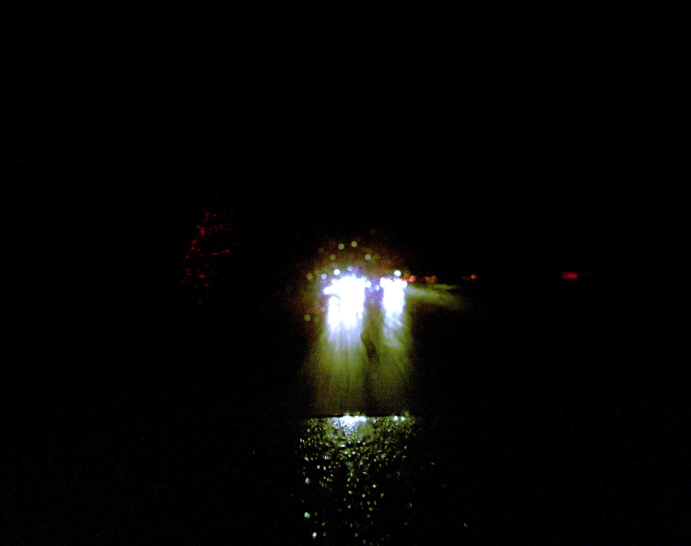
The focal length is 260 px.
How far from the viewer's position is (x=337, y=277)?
95.1 ft

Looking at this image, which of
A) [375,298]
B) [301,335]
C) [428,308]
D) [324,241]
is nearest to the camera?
[301,335]

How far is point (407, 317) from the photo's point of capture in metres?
11.0

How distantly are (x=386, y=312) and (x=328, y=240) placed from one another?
40.8 metres

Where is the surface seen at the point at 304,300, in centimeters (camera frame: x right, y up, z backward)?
(-356, -236, -2276)

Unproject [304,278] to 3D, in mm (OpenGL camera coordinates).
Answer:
(-7347, -1022, -47313)

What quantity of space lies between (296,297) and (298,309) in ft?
39.9

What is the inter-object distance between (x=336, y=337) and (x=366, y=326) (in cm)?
175

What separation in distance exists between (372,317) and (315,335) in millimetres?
3855

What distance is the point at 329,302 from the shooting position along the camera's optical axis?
62.5 ft

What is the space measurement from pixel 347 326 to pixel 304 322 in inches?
89.8

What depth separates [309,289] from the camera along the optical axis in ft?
142

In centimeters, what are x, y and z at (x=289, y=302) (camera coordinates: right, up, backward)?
(-435, -229, -2015)

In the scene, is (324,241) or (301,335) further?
(324,241)

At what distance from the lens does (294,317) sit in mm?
12135

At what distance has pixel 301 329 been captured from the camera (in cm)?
910

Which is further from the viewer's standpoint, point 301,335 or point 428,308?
point 428,308

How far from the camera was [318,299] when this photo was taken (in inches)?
888

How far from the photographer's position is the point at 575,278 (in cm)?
2315

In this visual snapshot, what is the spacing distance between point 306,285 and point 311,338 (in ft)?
134

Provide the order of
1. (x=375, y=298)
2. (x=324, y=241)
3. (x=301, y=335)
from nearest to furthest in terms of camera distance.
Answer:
(x=301, y=335)
(x=375, y=298)
(x=324, y=241)

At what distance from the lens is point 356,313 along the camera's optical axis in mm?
12612
